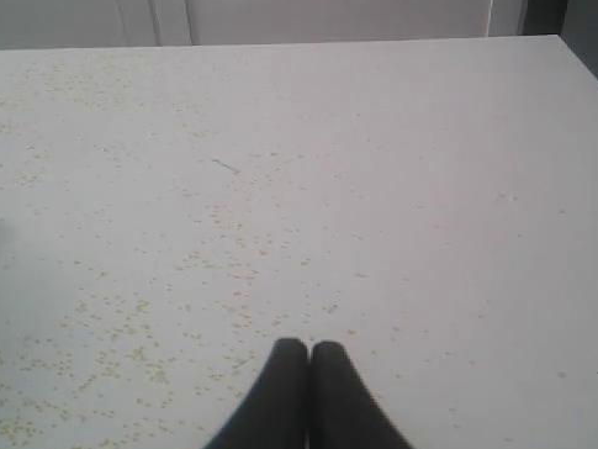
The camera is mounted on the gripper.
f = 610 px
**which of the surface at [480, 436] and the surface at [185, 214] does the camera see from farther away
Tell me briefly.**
The surface at [185, 214] is further.

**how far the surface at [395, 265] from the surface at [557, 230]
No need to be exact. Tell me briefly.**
Best guess: 5 inches.

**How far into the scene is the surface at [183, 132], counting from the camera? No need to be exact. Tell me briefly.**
Maybe 21 inches.

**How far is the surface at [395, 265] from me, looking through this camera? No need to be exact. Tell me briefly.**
That's 15 inches.

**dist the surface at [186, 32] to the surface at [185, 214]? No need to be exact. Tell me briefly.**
roughly 18 inches

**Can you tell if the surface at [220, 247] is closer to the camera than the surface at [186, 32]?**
Yes

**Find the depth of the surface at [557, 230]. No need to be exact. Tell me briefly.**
Looks like 16 inches.

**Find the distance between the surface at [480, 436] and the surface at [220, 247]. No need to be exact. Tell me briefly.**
Approximately 8 inches.

